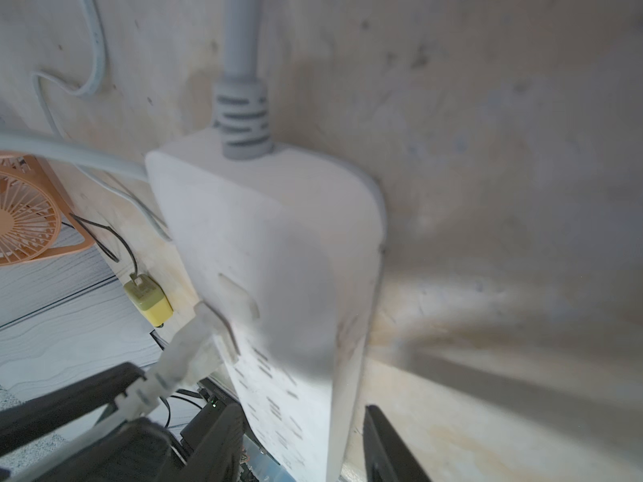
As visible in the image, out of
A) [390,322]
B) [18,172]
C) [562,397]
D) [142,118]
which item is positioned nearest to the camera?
[562,397]

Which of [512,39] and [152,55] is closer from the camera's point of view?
[512,39]

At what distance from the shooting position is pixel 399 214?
0.066 meters

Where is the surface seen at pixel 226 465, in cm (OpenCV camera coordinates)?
(-2.6, 5.7, 7.0)

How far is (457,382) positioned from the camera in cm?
8.5

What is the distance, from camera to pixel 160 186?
0.069m

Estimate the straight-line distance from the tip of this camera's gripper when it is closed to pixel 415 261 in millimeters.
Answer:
61

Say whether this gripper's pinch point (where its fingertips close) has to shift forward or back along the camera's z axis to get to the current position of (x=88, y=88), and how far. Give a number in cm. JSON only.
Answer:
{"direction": "forward", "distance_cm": 3.3}

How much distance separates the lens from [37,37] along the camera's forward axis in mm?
147

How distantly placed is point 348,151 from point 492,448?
9.9 centimetres

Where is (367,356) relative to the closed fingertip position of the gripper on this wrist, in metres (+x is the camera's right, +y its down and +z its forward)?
(0.024, -0.011, 0.015)

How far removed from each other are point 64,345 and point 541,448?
749mm

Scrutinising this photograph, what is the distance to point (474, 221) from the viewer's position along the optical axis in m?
0.056

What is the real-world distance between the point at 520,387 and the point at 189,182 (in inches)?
3.74

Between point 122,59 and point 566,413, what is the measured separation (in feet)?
0.587

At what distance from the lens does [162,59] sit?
0.090 m

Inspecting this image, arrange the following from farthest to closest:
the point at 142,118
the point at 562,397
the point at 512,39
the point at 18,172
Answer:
the point at 18,172
the point at 142,118
the point at 562,397
the point at 512,39

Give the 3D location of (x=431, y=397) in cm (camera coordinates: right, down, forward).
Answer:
(3.8, 5.2, 9.6)

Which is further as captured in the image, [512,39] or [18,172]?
[18,172]

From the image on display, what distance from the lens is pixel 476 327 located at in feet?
0.233

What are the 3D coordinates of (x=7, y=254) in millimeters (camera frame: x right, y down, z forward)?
(-399, 16, 315)

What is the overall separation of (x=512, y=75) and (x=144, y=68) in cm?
11.7

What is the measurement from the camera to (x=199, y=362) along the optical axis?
0.327 ft

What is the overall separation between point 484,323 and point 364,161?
0.155ft

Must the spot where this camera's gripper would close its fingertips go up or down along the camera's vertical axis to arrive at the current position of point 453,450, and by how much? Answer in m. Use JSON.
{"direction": "down", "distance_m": 0.021}

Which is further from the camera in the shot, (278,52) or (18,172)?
(18,172)

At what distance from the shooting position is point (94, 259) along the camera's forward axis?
493 millimetres
